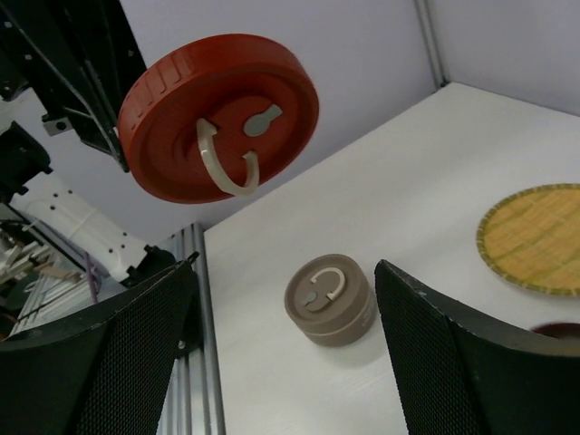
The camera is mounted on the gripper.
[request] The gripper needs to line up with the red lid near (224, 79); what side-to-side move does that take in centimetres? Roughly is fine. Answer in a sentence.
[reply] The TCP must translate sideways to align with the red lid near (224, 79), by 3 centimeters left.
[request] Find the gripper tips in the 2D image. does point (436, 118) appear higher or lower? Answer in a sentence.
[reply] Point (436, 118) is higher in the 2D image.
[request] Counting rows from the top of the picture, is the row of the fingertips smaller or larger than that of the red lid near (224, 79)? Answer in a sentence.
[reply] The row number is larger for the fingertips.
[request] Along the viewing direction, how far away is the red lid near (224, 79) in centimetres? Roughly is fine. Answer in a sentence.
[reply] Seen from the camera, the red lid near (224, 79) lies at a depth of 17 centimeters.
